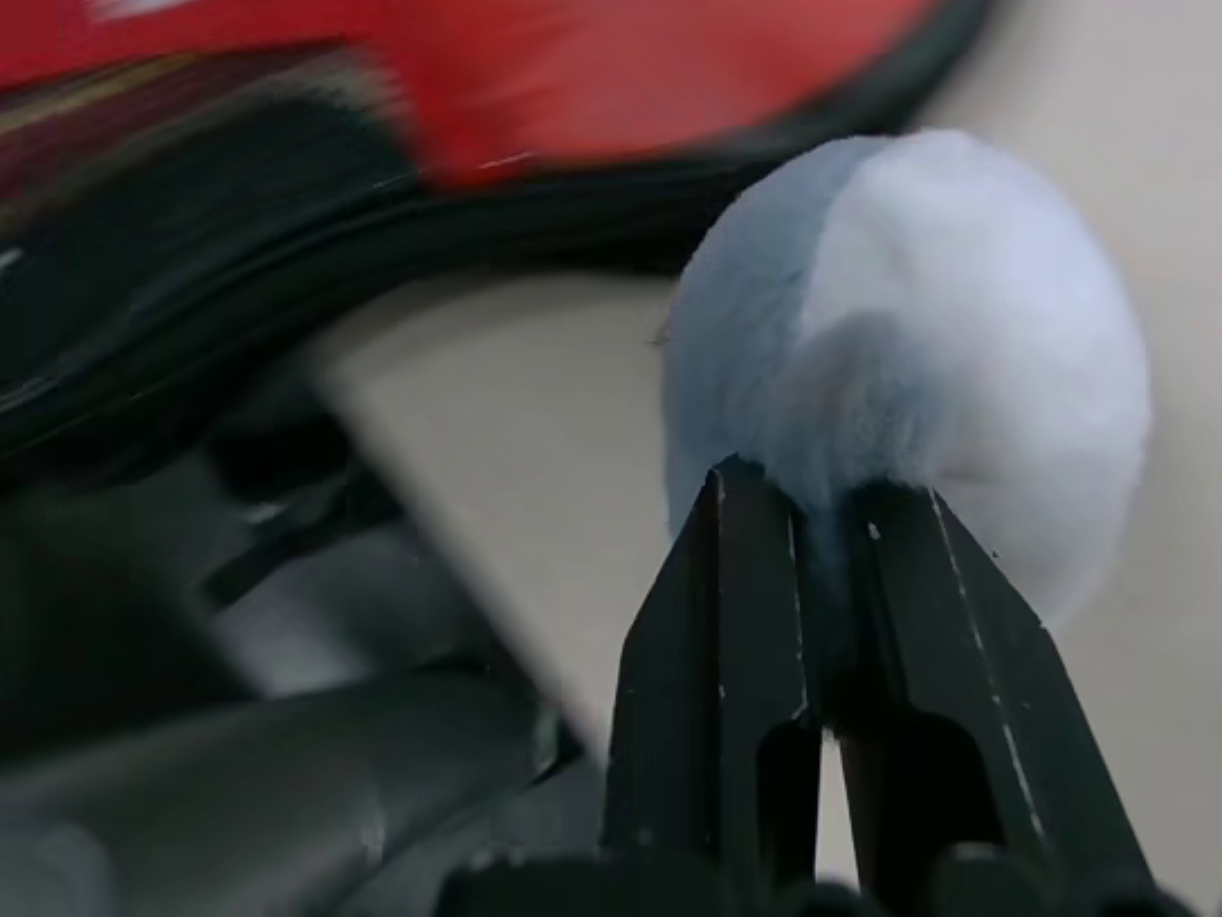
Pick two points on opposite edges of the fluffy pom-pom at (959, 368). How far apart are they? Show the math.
Real span ≈ 5.8 cm
Endpoints: (671, 301), (1150, 413)
Span in the image = √((1150 − 671)² + (413 − 301)²) = 492 px
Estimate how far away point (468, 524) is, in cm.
18.1
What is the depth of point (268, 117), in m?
0.184
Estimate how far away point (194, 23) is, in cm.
18.8
